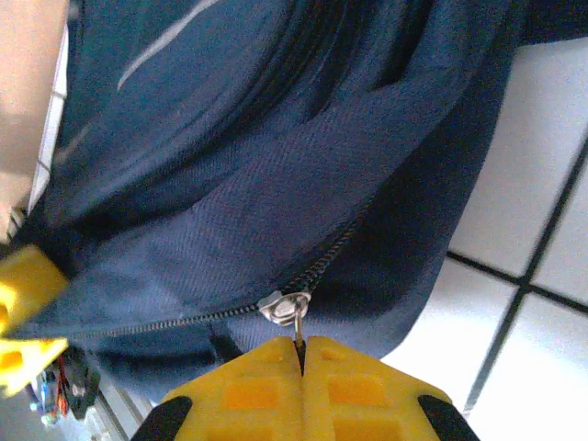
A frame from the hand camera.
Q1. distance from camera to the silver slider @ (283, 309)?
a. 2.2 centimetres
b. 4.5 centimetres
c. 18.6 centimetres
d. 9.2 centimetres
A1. d.

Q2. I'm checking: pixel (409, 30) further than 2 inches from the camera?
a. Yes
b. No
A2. a.

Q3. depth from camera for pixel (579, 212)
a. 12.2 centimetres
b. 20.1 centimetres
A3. a.

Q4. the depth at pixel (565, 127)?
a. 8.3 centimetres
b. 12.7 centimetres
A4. b.

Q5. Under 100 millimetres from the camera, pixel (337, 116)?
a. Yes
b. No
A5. a.

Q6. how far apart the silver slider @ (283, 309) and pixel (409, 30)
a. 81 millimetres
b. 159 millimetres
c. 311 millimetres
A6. a.

